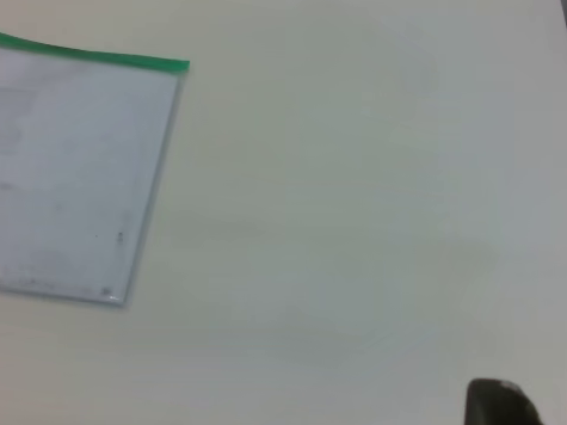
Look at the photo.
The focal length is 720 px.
distance camera the spot at pixel (44, 124)
(in inches)
=> roughly 22.8 in
Could you estimate how far the bag located at (23, 167) is from the camera? (in inches)
=> roughly 21.9 in
Estimate the distance between the camera and the spot at pixel (154, 265). (in inches)
=> roughly 20.5 in
From this vantage point, how far off is the spot at pixel (10, 322)? (in inches)
=> roughly 19.2 in
